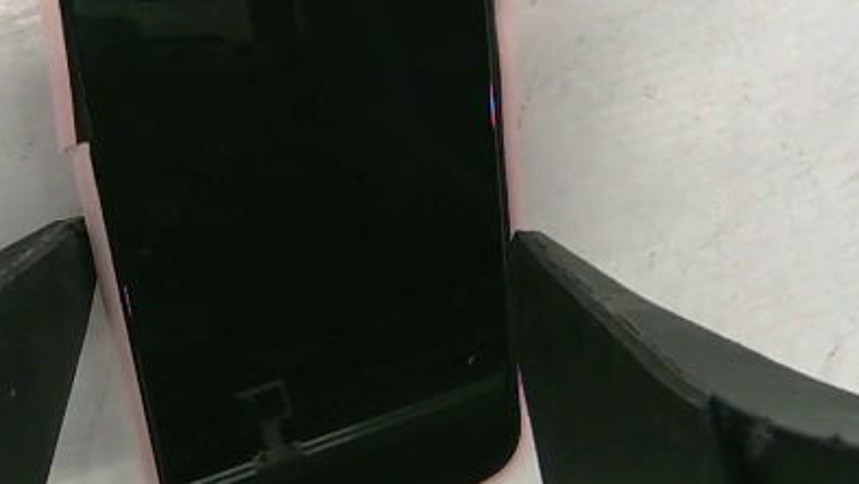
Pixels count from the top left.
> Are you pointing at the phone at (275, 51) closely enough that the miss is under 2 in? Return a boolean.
true
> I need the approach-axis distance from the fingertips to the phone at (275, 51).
About 0.9 in, forward only.
